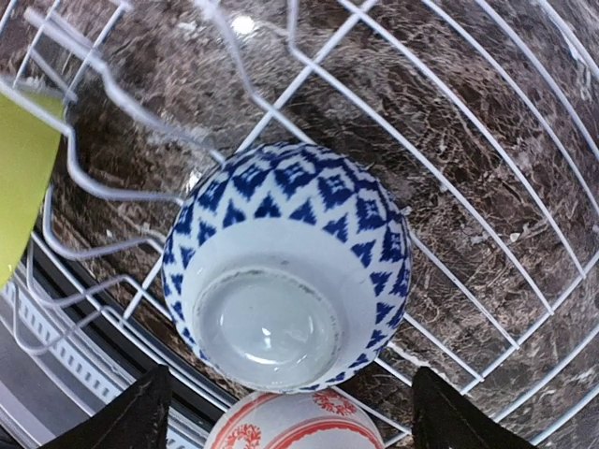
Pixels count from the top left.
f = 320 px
Prompt: Along the viewing direction, how far away is the surface at (201, 156) (centimeters)? Digits only.
Response: 16.9

Prompt: Along the viewing direction, how far away is the surface at (401, 413) (centimeters)? Digits only.
Response: 19.7

Prompt: Along the viewing direction, how far away is the surface at (373, 237) (centimeters)? Digits only.
Response: 10.1

Prompt: Along the viewing direction, how far away is the surface at (285, 139) (centimeters)? Digits only.
Response: 16.1

Prompt: Along the viewing direction, how far away is the surface at (190, 73) (centimeters)? Digits only.
Response: 15.8

Prompt: Along the viewing direction, how far away is the surface at (199, 174) (centimeters)? Digits only.
Response: 17.2

Prompt: distance camera the surface at (558, 101)
Measure in centimeters. Digits only.
Response: 13.1

Prompt: The surface at (285, 139) from the surface at (373, 237), distance (centimeters)? Digits only.
Response: 8.2

